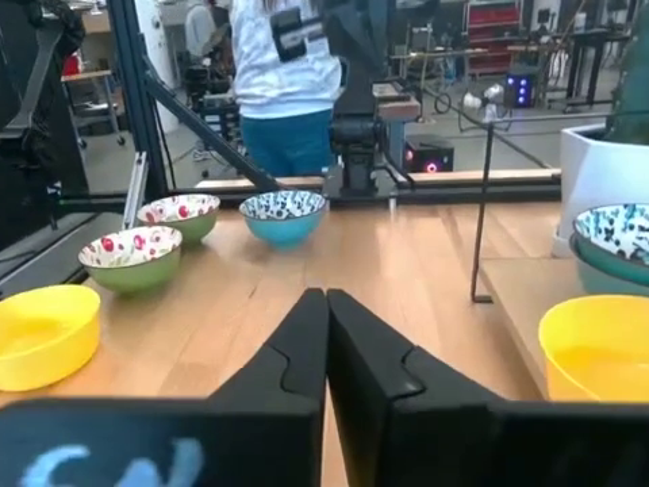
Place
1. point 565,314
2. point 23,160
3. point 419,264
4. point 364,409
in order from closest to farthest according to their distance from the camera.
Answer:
point 364,409
point 565,314
point 419,264
point 23,160

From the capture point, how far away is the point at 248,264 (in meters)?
0.55

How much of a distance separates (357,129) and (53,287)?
461 mm

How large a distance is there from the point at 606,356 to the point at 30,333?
1.563 ft

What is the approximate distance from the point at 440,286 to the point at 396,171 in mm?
312

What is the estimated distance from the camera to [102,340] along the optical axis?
0.42 m

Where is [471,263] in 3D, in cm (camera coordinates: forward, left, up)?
(51.3, -16.2, -2.2)

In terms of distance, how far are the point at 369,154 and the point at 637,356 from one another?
1.592ft

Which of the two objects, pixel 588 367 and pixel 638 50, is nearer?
pixel 588 367

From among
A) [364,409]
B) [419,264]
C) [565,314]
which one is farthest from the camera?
[419,264]

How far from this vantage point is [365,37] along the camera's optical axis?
466 millimetres

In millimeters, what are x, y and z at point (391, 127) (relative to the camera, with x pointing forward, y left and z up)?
(703, -101, 179)

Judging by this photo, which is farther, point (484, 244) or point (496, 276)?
point (484, 244)

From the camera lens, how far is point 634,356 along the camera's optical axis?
11.19 inches

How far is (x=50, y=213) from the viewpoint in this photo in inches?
33.41

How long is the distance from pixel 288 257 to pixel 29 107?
1.923ft

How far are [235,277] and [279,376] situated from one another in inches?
18.27

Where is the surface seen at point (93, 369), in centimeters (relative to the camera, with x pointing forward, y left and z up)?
(37.4, 20.3, -11.1)

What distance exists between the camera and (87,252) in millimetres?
506

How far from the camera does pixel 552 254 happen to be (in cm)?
51.1

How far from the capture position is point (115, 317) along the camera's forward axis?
17.98 inches

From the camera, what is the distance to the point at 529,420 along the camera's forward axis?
38mm
